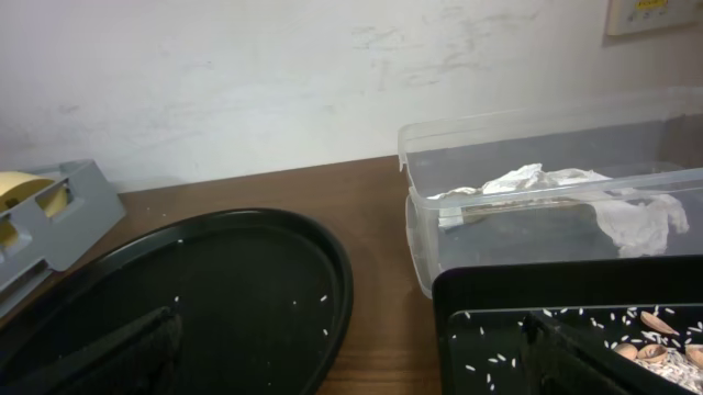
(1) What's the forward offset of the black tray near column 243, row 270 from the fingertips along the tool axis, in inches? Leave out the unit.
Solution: 10.2
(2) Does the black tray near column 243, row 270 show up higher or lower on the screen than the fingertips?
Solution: higher
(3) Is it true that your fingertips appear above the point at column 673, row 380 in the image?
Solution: yes
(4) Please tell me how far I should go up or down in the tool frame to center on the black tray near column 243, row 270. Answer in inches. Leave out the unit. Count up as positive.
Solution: -6.7
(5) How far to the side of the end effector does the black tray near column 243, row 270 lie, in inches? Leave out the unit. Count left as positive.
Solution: 4.7
